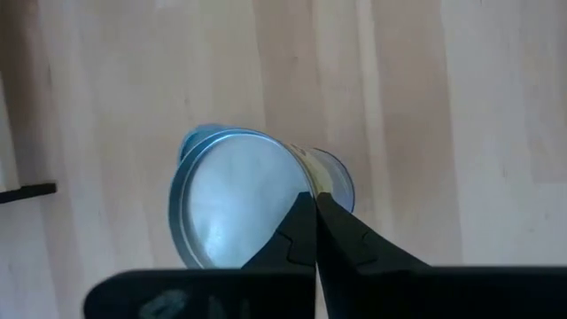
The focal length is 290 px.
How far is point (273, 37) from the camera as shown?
0.242m

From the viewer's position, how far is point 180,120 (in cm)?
27.2

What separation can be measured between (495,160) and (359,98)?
4.23 inches

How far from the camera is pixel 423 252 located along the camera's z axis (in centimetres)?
22.4

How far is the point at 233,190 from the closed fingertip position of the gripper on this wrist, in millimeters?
35

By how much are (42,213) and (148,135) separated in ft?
0.573

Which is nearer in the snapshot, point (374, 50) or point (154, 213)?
point (374, 50)

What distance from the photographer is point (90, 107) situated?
0.979 ft

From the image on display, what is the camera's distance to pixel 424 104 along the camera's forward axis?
0.707ft

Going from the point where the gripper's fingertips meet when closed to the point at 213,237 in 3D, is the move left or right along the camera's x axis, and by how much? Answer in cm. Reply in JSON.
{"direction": "left", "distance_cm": 4.1}

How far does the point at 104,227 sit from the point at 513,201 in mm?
375

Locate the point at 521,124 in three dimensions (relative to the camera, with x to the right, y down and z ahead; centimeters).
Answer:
(16.7, -2.3, 20.0)

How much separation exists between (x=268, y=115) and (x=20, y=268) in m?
0.362

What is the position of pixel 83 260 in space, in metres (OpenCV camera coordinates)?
(-0.223, 0.114, 0.318)

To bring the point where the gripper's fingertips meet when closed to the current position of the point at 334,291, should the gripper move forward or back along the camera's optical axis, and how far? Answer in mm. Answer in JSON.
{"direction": "back", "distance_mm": 35}

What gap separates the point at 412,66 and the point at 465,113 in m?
0.052

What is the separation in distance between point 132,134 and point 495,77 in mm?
315

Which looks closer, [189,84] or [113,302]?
[113,302]

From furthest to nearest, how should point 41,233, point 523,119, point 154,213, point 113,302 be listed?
1. point 41,233
2. point 154,213
3. point 523,119
4. point 113,302

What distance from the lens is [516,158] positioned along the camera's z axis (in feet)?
0.663

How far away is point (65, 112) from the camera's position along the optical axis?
1.011 ft

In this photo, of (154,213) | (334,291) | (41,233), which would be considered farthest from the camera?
(41,233)

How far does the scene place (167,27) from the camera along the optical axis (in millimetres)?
268

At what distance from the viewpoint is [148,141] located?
0.283 m

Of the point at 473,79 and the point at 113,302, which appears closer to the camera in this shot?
the point at 113,302

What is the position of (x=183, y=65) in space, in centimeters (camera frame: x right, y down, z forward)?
(-9.2, -8.6, 26.6)

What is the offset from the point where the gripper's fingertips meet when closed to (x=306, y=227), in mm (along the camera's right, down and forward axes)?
(-5, 0, -33)
